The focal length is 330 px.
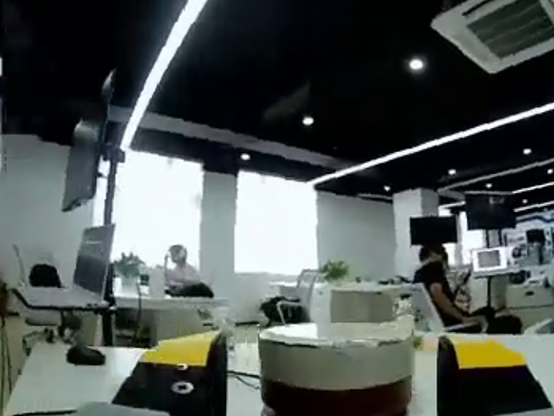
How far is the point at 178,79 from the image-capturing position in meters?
3.27

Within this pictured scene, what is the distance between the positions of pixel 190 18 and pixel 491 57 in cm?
237.9

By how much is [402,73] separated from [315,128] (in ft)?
4.96

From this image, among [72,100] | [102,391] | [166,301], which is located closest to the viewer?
[102,391]

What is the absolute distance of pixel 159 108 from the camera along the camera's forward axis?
3.78m

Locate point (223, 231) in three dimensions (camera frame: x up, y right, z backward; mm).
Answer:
(-350, -784, -4882)

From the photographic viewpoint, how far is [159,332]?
268.9 centimetres

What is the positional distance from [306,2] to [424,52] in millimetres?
1226

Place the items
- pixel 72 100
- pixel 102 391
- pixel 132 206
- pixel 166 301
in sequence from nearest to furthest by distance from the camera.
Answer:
pixel 102 391
pixel 166 301
pixel 72 100
pixel 132 206

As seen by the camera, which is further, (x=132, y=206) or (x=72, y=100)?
(x=132, y=206)

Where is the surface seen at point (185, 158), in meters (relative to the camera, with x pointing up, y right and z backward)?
(0.710, -1.365, -4.812)

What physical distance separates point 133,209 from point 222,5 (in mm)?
2990

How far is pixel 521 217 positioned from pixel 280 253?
418.1 cm

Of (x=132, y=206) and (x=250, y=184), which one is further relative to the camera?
(x=250, y=184)

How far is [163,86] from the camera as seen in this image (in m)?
3.37

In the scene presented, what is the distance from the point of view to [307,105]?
3689 millimetres

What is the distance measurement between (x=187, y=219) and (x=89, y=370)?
13.777 feet

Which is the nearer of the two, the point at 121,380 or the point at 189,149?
the point at 121,380

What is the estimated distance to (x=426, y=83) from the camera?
3055 mm

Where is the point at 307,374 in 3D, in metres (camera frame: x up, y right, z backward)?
(-0.051, 0.008, -0.094)

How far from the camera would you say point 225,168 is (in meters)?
5.04

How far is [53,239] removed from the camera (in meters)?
3.61

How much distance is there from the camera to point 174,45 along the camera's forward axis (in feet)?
7.83
